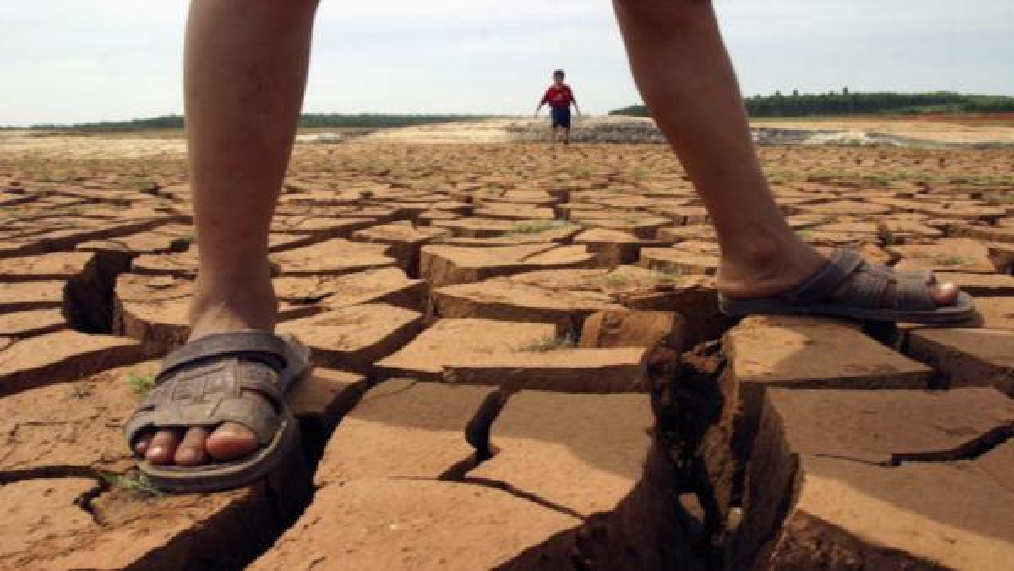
For this image, determine the depth of the sandal strap seen at (x=220, y=386). I need it in cm.
=> 78.6 cm
For this image, determine the depth of the spot at pixel (x=582, y=462). I need it in cm.
=> 77.4 cm
For this image, determine the depth of the gray sandal seen at (x=857, y=294). I need it in cm.
=> 98.7 cm
For this image, determine the depth of the spot at pixel (x=288, y=66). I need it in cm.
=> 82.3 cm
For this image, determine the depth of the spot at pixel (x=773, y=284). I need it in cm.
=> 98.7 cm
For this image, determine the depth of the spot at pixel (x=257, y=119). I need it in cm.
=> 81.9 cm
How far is it from the sandal strap seen at (x=220, y=386) over to the gray sandal seen at (x=857, y=294) in cm?
=> 50.9 cm
